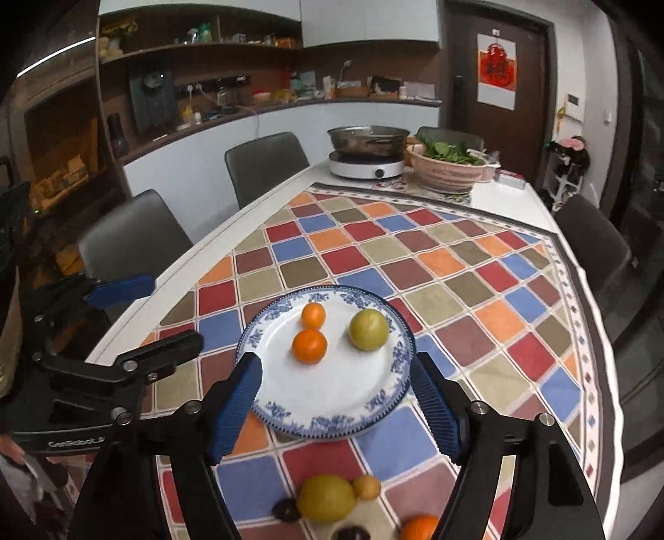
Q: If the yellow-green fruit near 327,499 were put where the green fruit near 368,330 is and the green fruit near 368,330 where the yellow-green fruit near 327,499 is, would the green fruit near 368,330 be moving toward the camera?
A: yes
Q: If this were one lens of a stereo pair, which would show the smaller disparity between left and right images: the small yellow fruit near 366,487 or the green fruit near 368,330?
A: the green fruit
